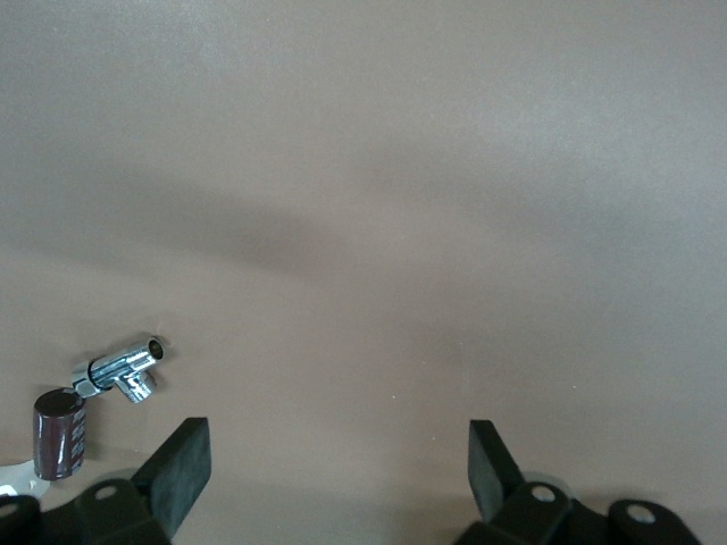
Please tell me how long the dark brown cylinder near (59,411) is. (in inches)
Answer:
2.5in, roughly.
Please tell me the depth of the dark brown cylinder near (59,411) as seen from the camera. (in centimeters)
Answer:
The depth is 29.9cm.
